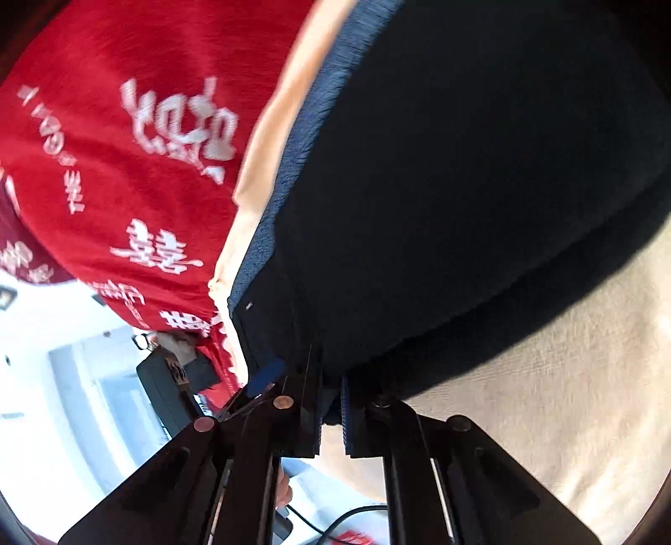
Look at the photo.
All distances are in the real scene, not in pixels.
pixel (115, 214) ↔ pixel (111, 257) distance: 6.7 inches
distant one of pixel (115, 214), pixel (188, 281): pixel (188, 281)
pixel (212, 250) / pixel (243, 118) distance: 12.8 inches
pixel (141, 187) ↔ pixel (188, 281) distance: 12.9 inches
